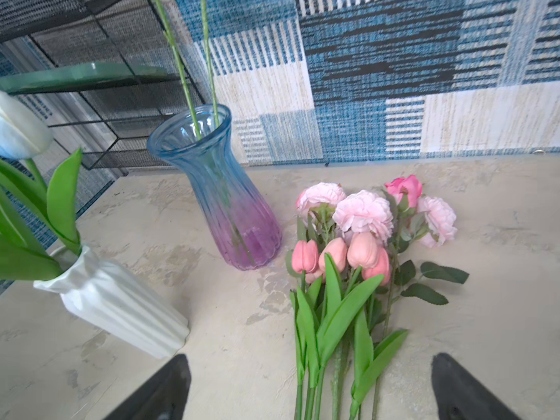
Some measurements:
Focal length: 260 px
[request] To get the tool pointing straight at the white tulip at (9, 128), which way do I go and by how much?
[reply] The sideways and vertical offset from the gripper's axis to the white tulip at (9, 128) is 210 millimetres to the left and 64 millimetres up.
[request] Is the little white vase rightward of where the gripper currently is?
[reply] nope
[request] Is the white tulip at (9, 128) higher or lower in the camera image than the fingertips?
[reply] The white tulip at (9, 128) is higher in the camera image.
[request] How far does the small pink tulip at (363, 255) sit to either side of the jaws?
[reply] The lateral move that lines the hand up with the small pink tulip at (363, 255) is 60 millimetres to the right.
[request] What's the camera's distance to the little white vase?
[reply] The little white vase sits 269 millimetres from the camera.
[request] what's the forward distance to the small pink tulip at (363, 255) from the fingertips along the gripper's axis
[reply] The small pink tulip at (363, 255) lies ahead of the gripper tips, along the gripper axis, by 201 millimetres.
